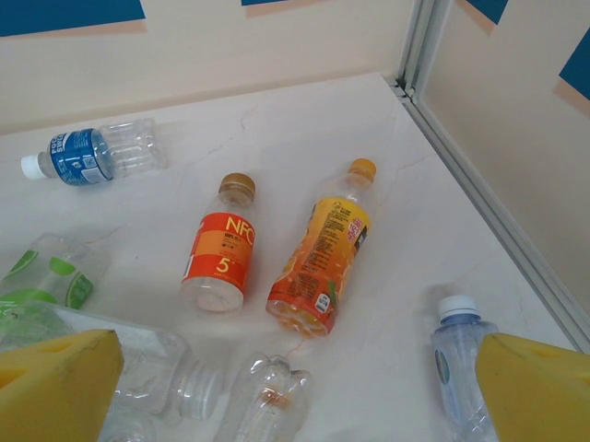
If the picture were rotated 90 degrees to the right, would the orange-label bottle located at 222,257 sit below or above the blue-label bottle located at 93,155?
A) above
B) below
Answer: B
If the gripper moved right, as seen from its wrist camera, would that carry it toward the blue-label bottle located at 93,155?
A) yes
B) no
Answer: B
